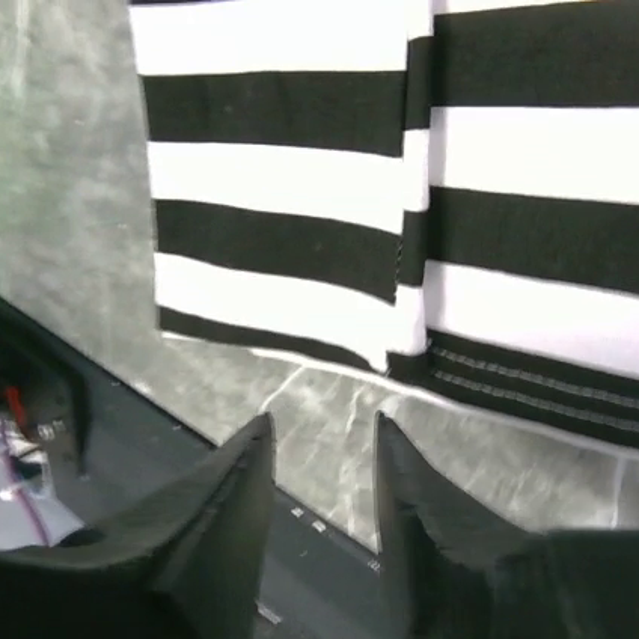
| the striped cloth located at (531, 210) L/R | Right |
| TCP to the striped cloth located at (531, 210) along tool axis | 3.5 centimeters |
